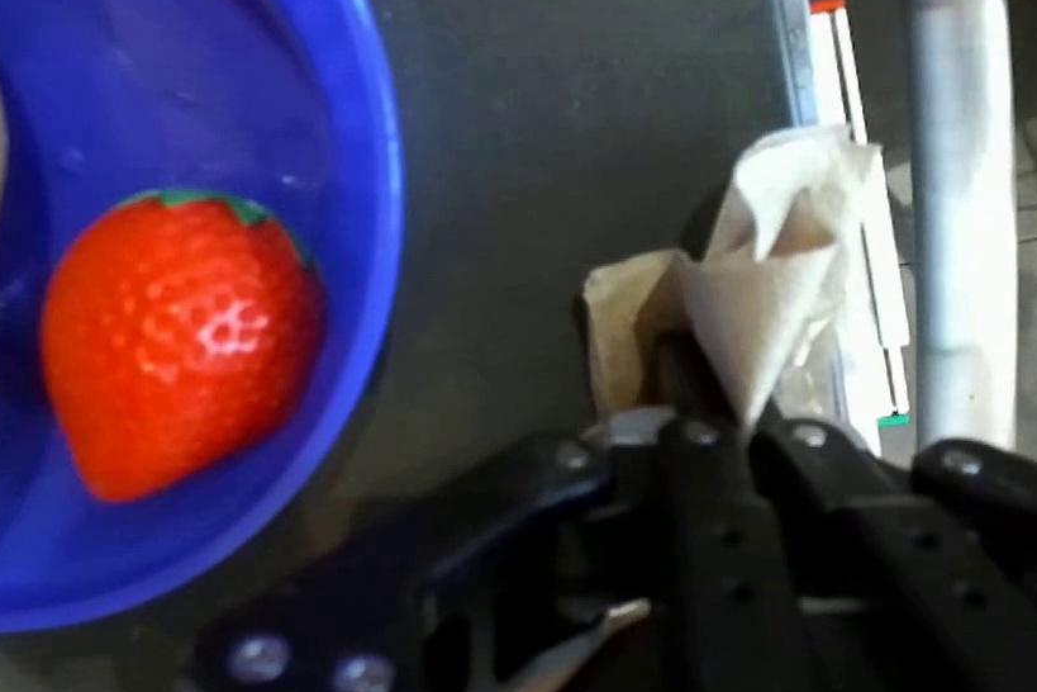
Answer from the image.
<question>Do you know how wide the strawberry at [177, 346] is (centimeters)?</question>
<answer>4.2 centimeters wide.</answer>
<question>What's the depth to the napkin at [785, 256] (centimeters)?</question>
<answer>I'd estimate 13.7 centimeters.</answer>
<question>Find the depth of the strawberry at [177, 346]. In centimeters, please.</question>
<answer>Estimated at 13.4 centimeters.</answer>
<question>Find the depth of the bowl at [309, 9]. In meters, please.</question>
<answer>Somewhere near 0.150 meters.</answer>
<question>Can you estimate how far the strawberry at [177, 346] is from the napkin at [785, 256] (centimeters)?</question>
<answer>About 9.0 centimeters apart.</answer>
